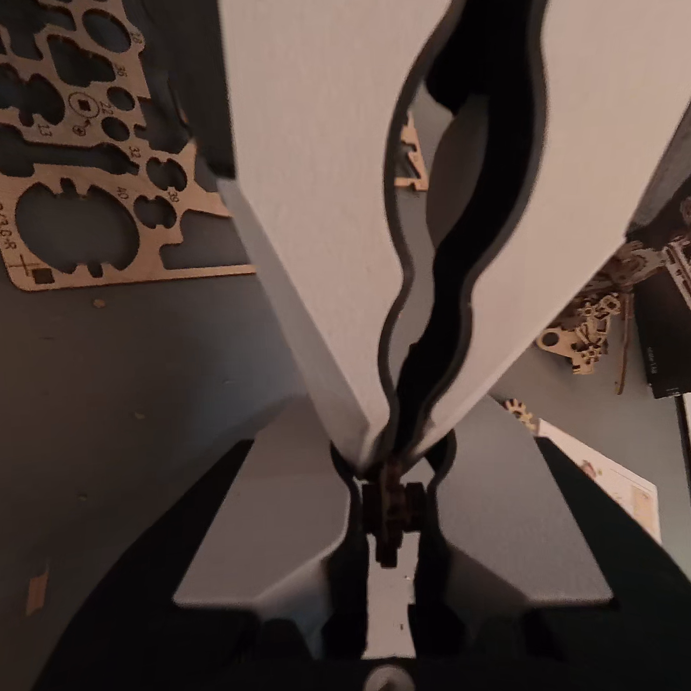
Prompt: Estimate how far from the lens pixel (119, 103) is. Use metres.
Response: 0.164 m

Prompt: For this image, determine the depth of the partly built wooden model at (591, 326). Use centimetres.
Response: 24.2 cm

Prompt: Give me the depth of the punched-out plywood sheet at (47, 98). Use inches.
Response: 6.1 in

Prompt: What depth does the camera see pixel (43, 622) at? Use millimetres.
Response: 114 mm

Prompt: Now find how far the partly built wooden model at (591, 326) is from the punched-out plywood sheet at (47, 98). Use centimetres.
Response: 25.8 cm

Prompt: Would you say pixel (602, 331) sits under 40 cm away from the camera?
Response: yes

